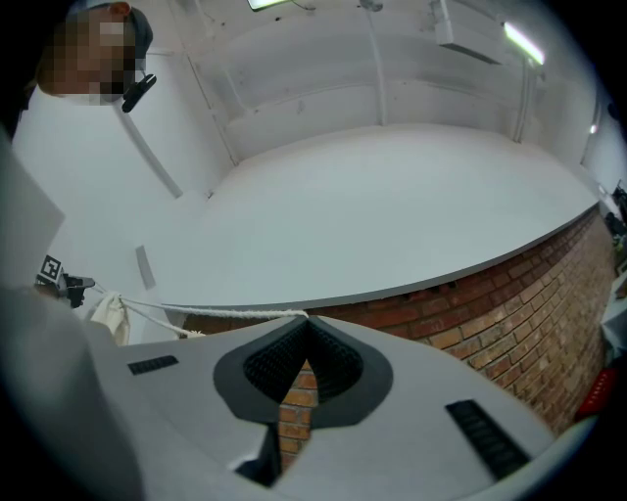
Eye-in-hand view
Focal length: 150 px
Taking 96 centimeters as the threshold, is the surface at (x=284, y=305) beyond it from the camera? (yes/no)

No.

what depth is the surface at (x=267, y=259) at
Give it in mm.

519 millimeters.

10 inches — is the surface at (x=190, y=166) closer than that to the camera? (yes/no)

No.

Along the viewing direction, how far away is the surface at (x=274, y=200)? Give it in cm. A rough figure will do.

75 centimeters.

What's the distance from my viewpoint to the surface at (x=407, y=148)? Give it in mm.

797 millimeters.

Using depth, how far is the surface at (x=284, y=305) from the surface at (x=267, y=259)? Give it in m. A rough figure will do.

0.18 meters.

